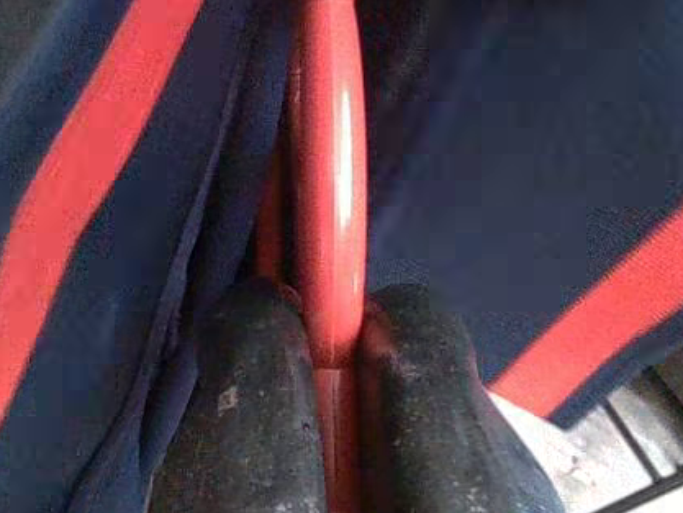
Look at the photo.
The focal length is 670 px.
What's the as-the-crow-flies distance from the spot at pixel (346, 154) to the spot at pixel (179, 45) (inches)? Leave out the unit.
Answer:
1
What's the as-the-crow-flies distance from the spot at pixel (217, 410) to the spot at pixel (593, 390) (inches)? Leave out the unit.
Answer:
4
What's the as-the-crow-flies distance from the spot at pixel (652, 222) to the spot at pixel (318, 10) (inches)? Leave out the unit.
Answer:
3
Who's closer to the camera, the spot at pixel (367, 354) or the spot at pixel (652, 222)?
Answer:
spot at pixel (367, 354)
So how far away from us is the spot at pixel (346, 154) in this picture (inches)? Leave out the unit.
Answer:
3
